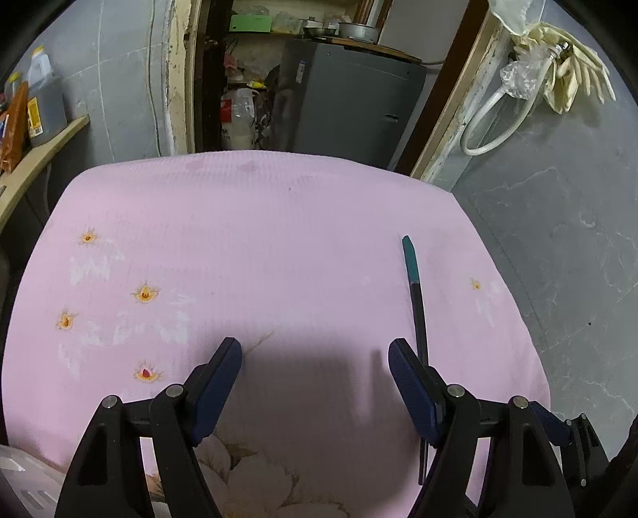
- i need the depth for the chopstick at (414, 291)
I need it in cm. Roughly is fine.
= 17
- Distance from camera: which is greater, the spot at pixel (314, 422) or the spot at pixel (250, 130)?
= spot at pixel (250, 130)
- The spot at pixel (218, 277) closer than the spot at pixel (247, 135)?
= yep
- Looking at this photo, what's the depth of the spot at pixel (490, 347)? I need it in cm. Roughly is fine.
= 16
